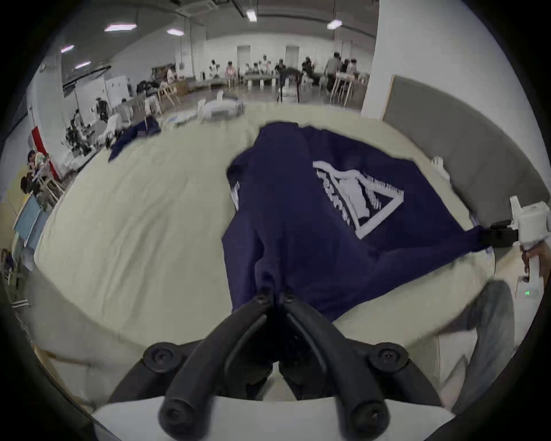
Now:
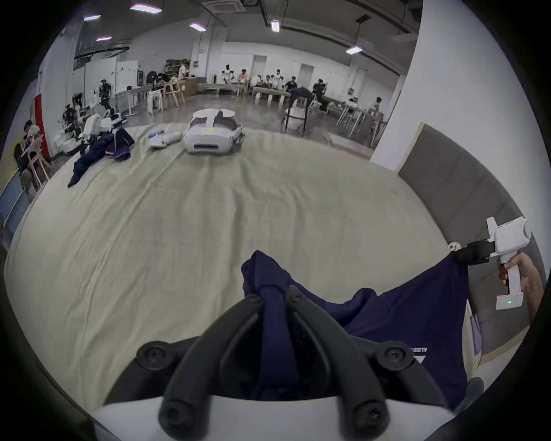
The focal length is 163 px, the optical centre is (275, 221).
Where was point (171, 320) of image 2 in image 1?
[213, 177]
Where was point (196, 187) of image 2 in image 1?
[220, 131]
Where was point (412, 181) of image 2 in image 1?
[394, 123]
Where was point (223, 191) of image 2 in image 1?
[238, 130]
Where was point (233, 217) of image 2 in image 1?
[247, 138]
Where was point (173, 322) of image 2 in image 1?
[214, 177]
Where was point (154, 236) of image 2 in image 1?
[198, 152]
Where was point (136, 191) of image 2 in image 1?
[178, 141]
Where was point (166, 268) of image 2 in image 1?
[209, 160]
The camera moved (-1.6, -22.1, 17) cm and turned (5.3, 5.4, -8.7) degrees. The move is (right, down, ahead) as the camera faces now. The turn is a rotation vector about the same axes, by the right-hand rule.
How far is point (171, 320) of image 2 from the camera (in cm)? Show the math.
In image 1: (213, 177)
Lens distortion: too large to triangulate
Depth ≈ 16.2 cm
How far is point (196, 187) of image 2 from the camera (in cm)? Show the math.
In image 1: (220, 131)
Lens distortion: too large to triangulate
Depth ≈ 33.8 cm
